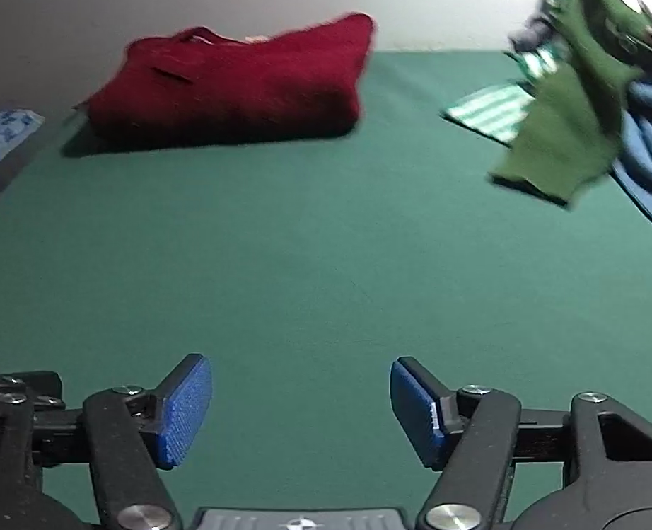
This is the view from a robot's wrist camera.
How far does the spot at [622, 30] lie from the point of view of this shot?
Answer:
14.5 inches
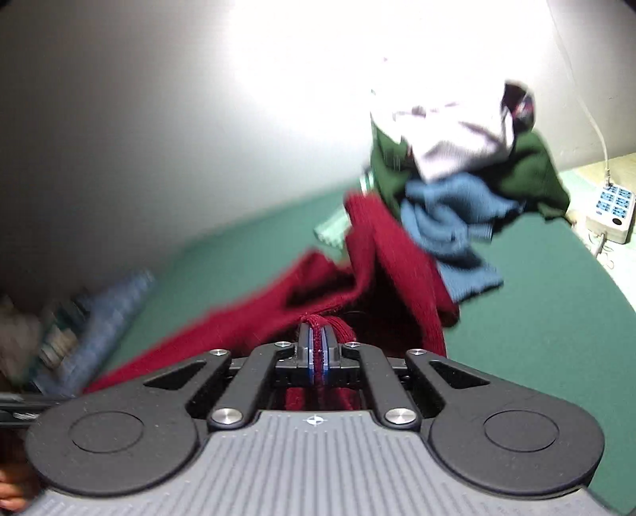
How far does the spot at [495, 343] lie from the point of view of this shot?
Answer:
8.0 inches
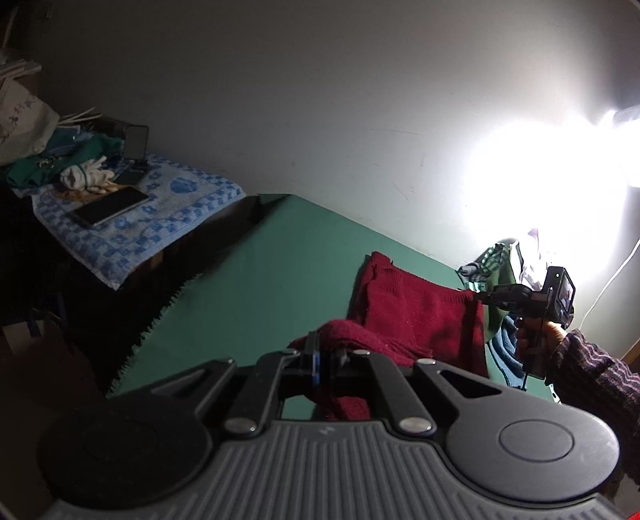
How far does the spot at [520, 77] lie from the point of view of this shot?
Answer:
20.8 inches
